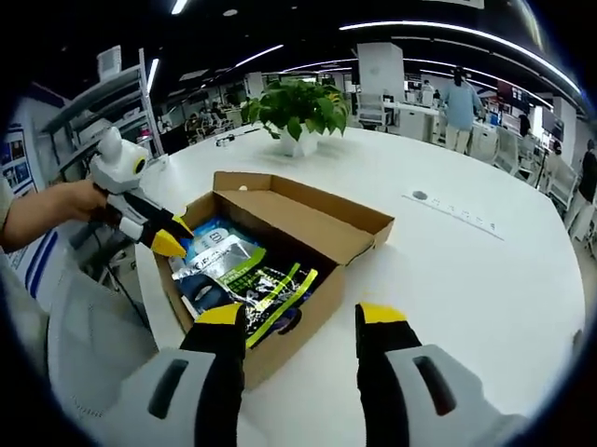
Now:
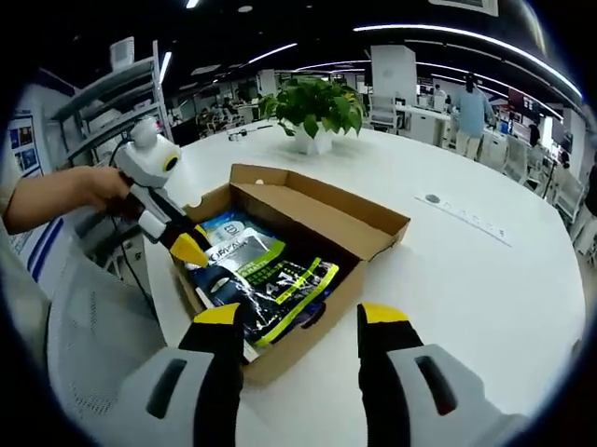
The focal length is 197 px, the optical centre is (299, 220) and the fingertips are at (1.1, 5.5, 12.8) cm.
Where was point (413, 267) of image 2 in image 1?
[399, 266]
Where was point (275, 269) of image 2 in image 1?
[255, 276]
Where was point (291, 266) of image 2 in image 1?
[271, 272]
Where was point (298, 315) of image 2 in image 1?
[277, 321]
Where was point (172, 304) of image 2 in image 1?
[162, 312]
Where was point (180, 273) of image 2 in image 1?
[166, 283]
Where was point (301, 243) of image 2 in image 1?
[282, 249]
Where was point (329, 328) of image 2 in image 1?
[311, 333]
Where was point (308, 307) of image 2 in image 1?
[287, 313]
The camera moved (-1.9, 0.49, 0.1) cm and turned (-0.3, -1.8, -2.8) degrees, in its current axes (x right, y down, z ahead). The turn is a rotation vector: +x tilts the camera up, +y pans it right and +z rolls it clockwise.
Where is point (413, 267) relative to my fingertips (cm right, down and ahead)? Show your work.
Match in image 1: (399, 266)
Lens distortion: too large to triangulate
Estimated depth ~ 26.6 cm
Right of the camera ~ 18.0 cm
Down from the camera ~ 7.5 cm
Offset = (right, down, depth) - fingertips = (18.0, 7.5, 26.6) - (1.1, 5.5, 12.8) = (16.9, 2.0, 13.8) cm
Is that point where the fingertips would close? no
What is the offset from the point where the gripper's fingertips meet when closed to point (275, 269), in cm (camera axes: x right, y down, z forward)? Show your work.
Match in image 1: (255, 276)
Lens distortion: too large to triangulate
Estimated depth ~ 22.0 cm
Right of the camera ~ -2.8 cm
Down from the camera ~ 5.7 cm
Offset = (right, down, depth) - fingertips = (-2.8, 5.7, 22.0) - (1.1, 5.5, 12.8) = (-3.9, 0.2, 9.2) cm
Is that point where the fingertips would close? no
